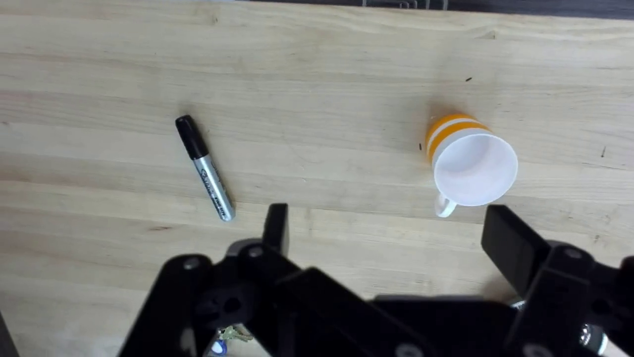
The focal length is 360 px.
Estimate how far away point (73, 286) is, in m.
0.569
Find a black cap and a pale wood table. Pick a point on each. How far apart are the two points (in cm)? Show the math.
Black cap: pixel (191, 138), depth: about 42.0 cm
Pale wood table: pixel (321, 98), depth: about 40.5 cm
Gap in the image plane: about 15.6 cm
Depth gap = 42.0 - 40.5 = 1.5 cm
Total distance = sqrt(gap in the image plane^2 + depth gap^2) = sqrt(15.6^2 + 1.5^2) = 15.7 cm
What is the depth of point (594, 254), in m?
0.447
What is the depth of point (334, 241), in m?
0.482
